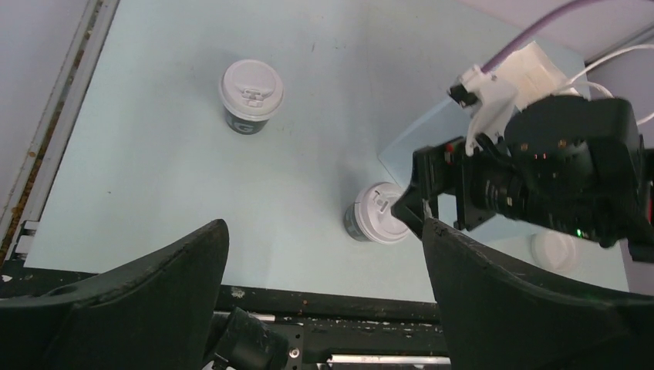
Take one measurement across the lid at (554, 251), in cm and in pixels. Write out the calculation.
Physical size ≈ 10.1 cm
Opposite edges: (530, 245), (577, 258)
Apparent size = √((577 − 530)² + (258 − 245)²) = 49 px
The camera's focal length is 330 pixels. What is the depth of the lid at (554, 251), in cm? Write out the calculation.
Depth = focal length × physical size / apparent size = 330 × 10.1 / 49 = 68.0 cm
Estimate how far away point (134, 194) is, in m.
0.45
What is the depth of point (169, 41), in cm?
52.5
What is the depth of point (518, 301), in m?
0.07
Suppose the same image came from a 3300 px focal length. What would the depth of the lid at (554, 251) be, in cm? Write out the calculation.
Depth = focal length × physical size / apparent size = 3300 × 10.1 / 49 = 680.2 cm
